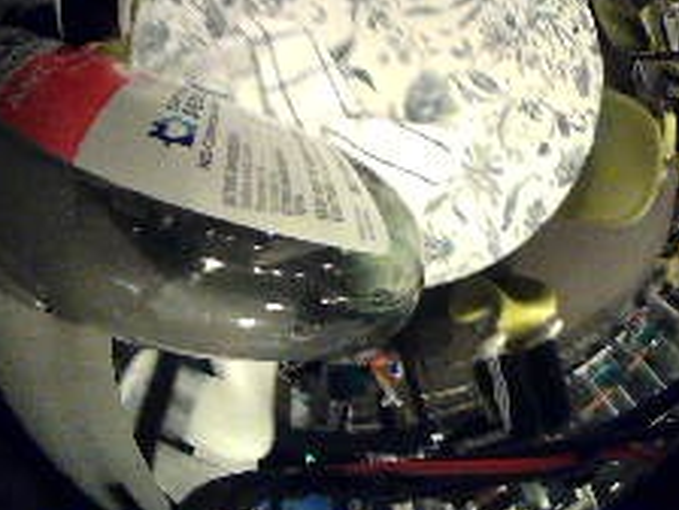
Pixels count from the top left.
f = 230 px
<question>What's the depth to the spot at pixel (x=474, y=292)?
A. 96.5 inches
B. 57.3 inches</question>
<answer>B</answer>
<question>What's the depth to the spot at pixel (x=231, y=31)?
A. 3.9 inches
B. 8.8 inches
C. 13.1 inches
D. 5.9 inches</question>
<answer>D</answer>
<question>What's the depth to the spot at pixel (x=328, y=113)?
A. 8.6 inches
B. 50.3 inches
C. 15.5 inches
D. 28.0 inches</question>
<answer>A</answer>
<question>What's the depth to the spot at pixel (x=350, y=147)?
A. 10.2 inches
B. 6.7 inches
C. 4.4 inches
D. 15.6 inches</question>
<answer>A</answer>
<question>What's the depth to the spot at pixel (x=401, y=119)?
A. 18.1 inches
B. 10.4 inches
C. 3.4 inches
D. 5.9 inches</question>
<answer>B</answer>
<question>What's the depth to the spot at pixel (x=474, y=265)?
A. 15.7 inches
B. 9.1 inches
C. 3.1 inches
D. 5.3 inches</question>
<answer>A</answer>
<question>How far off is the spot at pixel (x=510, y=308) from whoever took this picture?
A. 25.1 inches
B. 40.1 inches</question>
<answer>B</answer>
